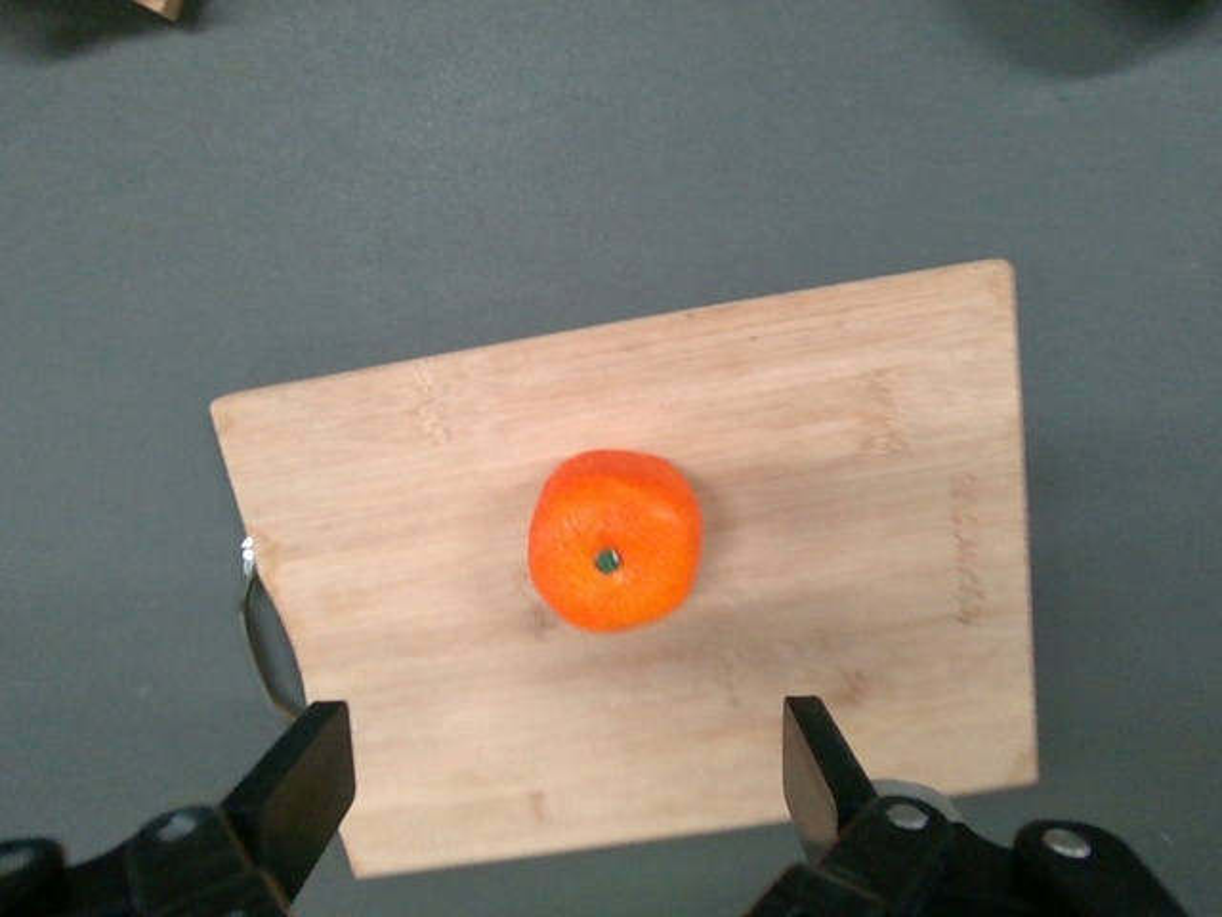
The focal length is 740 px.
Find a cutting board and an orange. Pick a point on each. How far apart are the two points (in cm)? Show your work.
Cutting board: at (842, 421), depth ≈ 30.5 cm
Orange: at (617, 530), depth ≈ 26.1 cm
Difference across the image ≈ 10.2 cm
Depth difference = 30.5 − 26.1 = 4.4 cm
Total distance = √(difference across the image² + depth difference²) = √(10.2² + 4.4²) = 11.1 cm
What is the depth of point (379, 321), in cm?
31.2
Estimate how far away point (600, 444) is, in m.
0.309
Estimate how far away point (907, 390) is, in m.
0.301
